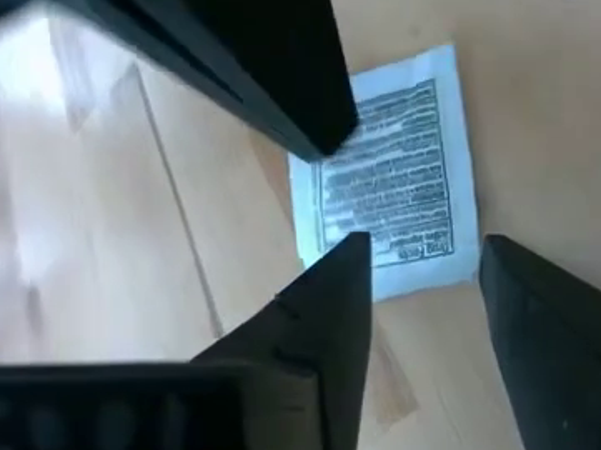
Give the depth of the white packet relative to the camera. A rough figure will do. 0.11 meters
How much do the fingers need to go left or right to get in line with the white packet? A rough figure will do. left 0.01 meters
